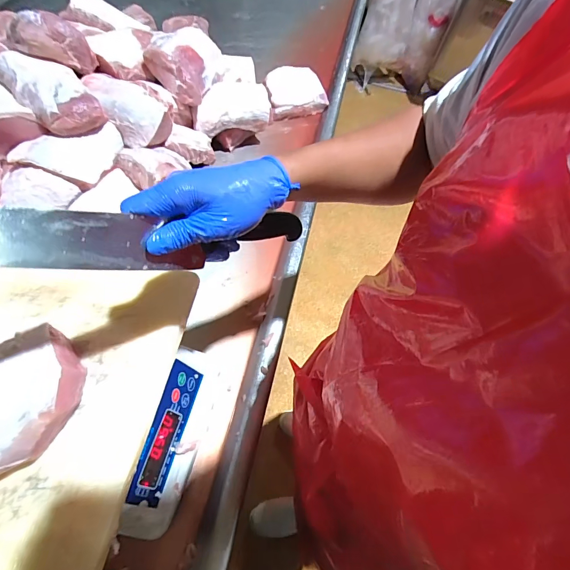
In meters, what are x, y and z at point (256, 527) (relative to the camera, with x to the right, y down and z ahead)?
(-0.090, 0.769, 1.152)

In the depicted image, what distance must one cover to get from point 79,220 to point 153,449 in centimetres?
30.7

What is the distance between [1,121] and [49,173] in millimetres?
106

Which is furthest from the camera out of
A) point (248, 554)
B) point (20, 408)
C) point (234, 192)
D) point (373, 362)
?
point (248, 554)

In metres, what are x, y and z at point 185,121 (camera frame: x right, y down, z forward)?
(-0.210, -0.346, 0.744)

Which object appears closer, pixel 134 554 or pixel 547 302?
pixel 547 302

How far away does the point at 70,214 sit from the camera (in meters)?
0.259

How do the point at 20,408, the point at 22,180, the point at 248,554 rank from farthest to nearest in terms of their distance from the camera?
the point at 248,554
the point at 22,180
the point at 20,408

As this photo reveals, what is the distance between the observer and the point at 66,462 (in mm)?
350

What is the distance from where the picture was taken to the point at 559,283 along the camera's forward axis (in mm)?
149

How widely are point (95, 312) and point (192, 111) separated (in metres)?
0.505

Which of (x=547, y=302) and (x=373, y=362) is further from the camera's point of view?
(x=373, y=362)

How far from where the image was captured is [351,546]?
36.6 cm

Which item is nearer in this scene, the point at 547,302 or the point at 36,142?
the point at 547,302

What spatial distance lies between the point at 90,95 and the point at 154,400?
1.780 feet

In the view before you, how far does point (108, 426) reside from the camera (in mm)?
372

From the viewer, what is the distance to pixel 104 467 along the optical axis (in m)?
0.352

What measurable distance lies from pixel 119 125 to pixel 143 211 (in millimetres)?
455

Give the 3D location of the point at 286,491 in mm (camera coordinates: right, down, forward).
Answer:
(7, 699, 1230)

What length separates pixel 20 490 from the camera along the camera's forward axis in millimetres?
338

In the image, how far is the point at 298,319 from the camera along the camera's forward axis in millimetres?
1535

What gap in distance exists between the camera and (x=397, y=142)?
0.370 m

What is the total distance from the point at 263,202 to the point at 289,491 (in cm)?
120.4
